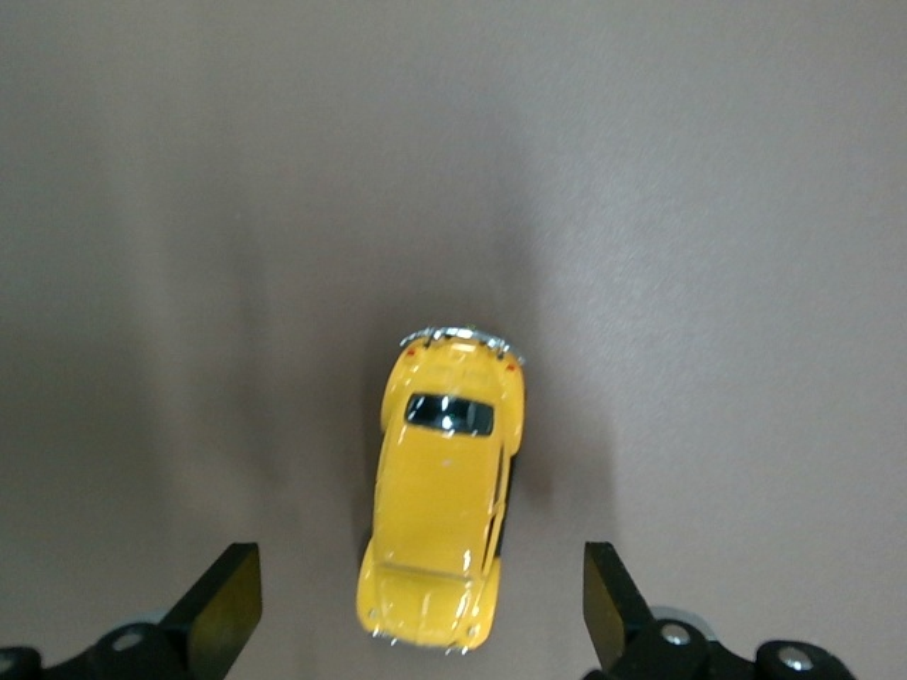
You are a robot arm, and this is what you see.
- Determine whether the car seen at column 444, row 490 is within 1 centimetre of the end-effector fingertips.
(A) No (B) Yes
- A
